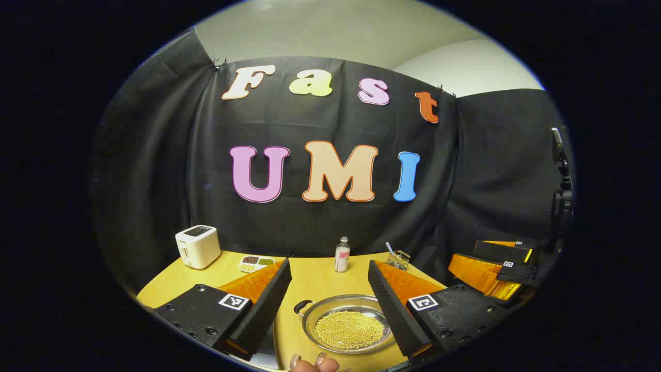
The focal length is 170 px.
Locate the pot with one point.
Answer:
(348, 324)

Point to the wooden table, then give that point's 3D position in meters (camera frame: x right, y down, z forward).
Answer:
(320,281), at (-0.039, 0.401, 0.543)

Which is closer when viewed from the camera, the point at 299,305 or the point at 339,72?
the point at 299,305

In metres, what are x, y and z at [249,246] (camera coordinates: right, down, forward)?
(-0.422, 0.334, 0.742)

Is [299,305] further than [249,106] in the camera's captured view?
No

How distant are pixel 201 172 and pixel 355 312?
3.166ft

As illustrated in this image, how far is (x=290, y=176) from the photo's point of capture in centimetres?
74.6

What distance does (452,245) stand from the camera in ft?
2.381

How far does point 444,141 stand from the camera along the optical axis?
0.798 meters

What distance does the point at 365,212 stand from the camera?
31.18 inches

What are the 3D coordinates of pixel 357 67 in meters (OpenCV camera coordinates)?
(0.167, -0.874, 0.765)

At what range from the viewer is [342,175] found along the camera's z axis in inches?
29.90

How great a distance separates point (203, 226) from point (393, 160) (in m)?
1.007

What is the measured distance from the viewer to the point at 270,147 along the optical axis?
2.370 ft

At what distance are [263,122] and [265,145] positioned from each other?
14.2 cm

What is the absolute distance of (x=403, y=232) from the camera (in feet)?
2.698

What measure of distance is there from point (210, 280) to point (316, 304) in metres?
0.424

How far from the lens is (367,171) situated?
767 millimetres

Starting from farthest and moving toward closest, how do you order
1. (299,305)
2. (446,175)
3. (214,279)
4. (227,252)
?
1. (446,175)
2. (227,252)
3. (214,279)
4. (299,305)
